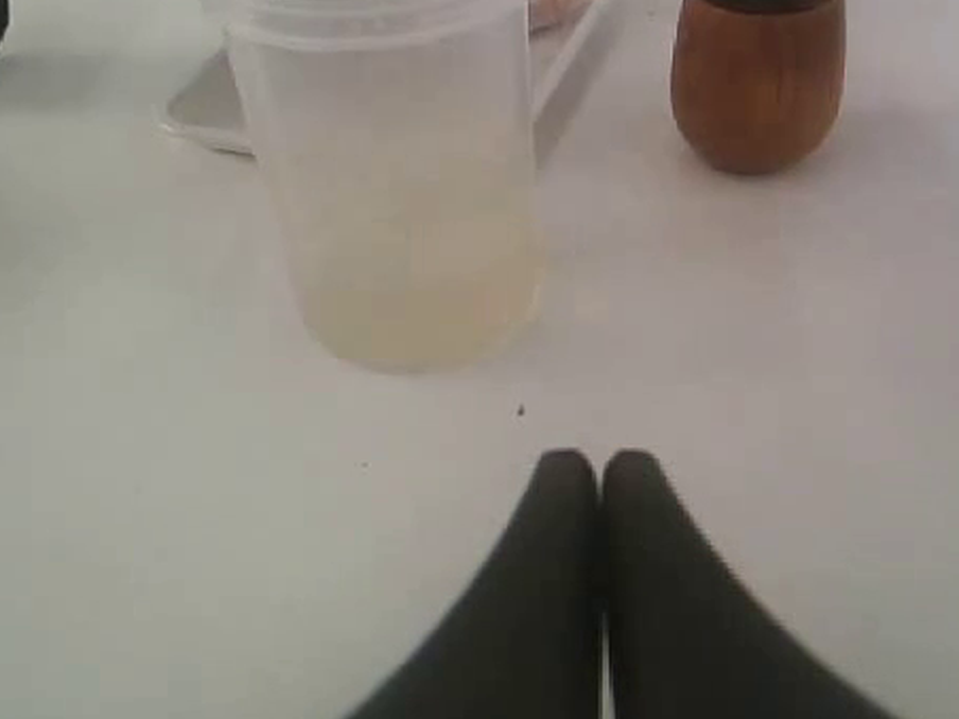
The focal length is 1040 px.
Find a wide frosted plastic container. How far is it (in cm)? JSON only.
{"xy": [374, 11], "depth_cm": 27.9}
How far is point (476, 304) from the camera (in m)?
0.362
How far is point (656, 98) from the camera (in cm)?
53.6
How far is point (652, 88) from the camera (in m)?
0.545
